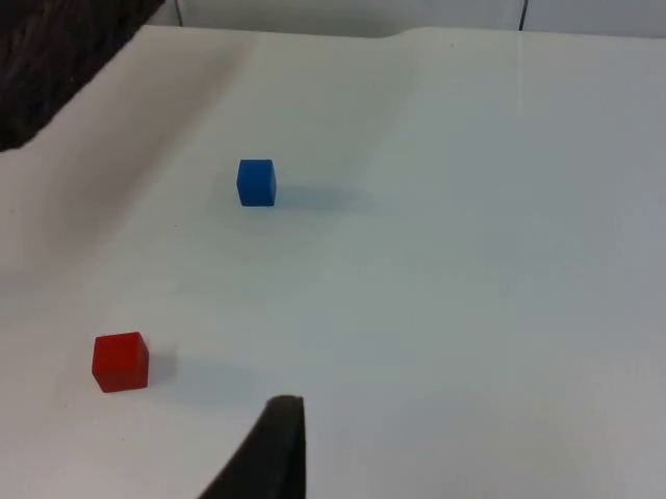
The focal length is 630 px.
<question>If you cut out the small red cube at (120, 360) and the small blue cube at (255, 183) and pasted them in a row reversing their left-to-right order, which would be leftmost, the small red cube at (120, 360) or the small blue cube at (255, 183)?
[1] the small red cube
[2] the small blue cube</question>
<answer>[2]</answer>
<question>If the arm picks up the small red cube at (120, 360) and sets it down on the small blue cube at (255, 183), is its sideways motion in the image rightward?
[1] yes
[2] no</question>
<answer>[1]</answer>
